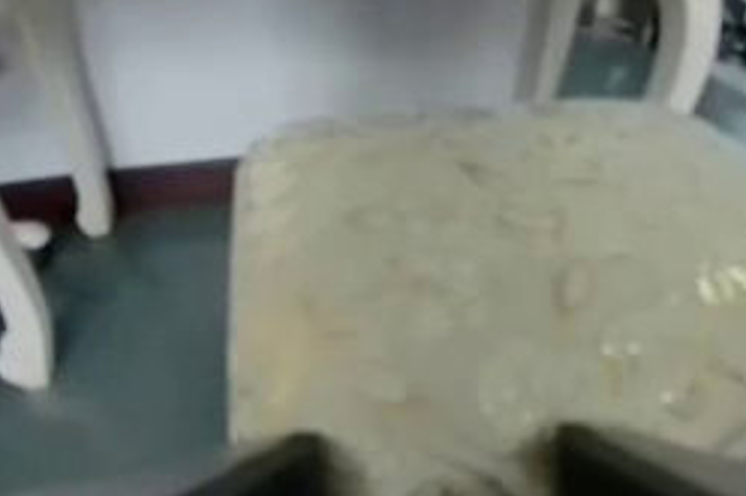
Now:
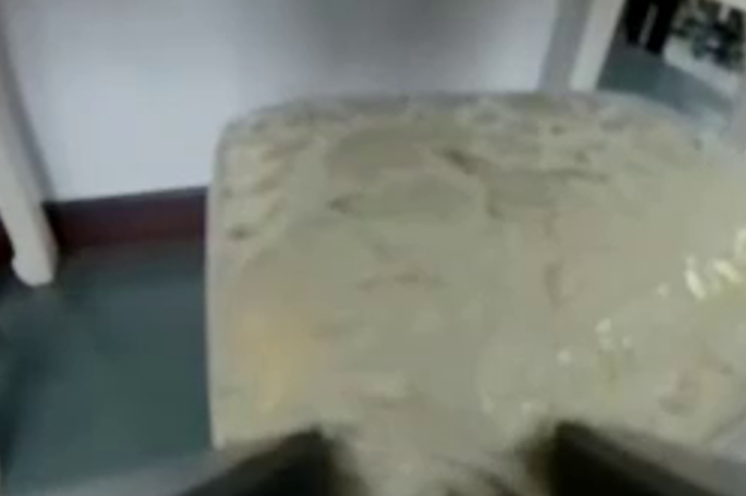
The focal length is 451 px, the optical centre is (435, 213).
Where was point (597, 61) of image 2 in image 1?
[564, 44]
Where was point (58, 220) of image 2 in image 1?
[117, 184]
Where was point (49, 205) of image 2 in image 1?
[110, 171]
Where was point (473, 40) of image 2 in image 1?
[457, 31]
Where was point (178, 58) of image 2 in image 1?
[216, 50]
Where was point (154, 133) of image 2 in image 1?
[196, 111]
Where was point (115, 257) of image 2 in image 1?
[163, 215]
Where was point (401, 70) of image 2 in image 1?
[396, 58]
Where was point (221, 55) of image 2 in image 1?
[249, 48]
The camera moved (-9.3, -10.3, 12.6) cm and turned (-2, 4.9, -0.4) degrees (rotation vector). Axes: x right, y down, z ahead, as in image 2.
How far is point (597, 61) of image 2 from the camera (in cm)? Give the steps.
In image 1: (564, 44)
Lens distortion: too large to triangulate
Depth by eye ≈ 73.4 cm
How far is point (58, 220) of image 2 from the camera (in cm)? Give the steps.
In image 1: (117, 184)
Lens distortion: too large to triangulate
Depth by eye ≈ 61.8 cm
